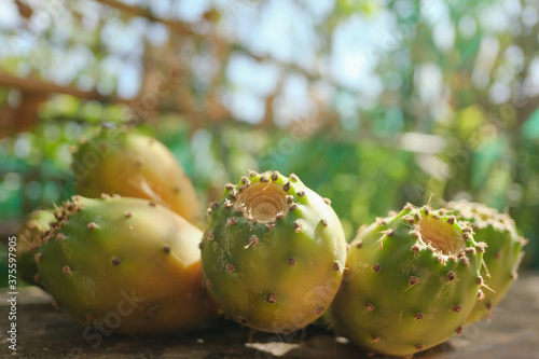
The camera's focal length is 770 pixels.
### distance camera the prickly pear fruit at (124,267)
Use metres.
0.269

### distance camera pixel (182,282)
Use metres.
0.279

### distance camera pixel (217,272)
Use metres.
0.256

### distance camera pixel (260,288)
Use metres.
0.250

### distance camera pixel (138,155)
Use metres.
0.321

